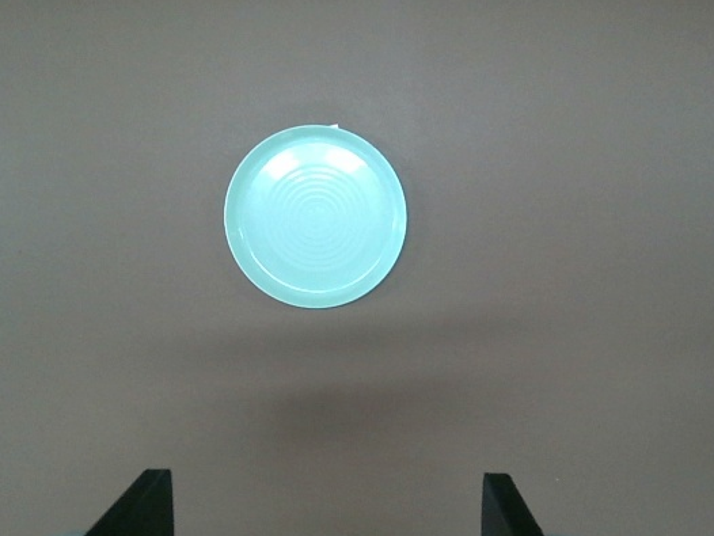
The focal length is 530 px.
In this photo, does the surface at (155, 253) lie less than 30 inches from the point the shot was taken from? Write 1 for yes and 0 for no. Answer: 1
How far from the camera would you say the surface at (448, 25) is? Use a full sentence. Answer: The depth at the surface at (448, 25) is 20.8 inches.
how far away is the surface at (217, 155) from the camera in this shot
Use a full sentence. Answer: From the lens, the surface at (217, 155) is about 21.3 inches away.
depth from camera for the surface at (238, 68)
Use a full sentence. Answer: The distance from the camera to the surface at (238, 68) is 21.0 inches.
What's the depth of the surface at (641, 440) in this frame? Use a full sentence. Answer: The surface at (641, 440) appears at a camera distance of 22.4 inches.
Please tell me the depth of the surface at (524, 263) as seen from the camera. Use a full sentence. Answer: Along the camera's viewing axis, the surface at (524, 263) is 21.7 inches out.
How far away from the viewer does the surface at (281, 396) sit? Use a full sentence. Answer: The surface at (281, 396) has a depth from the camera of 22.2 inches.
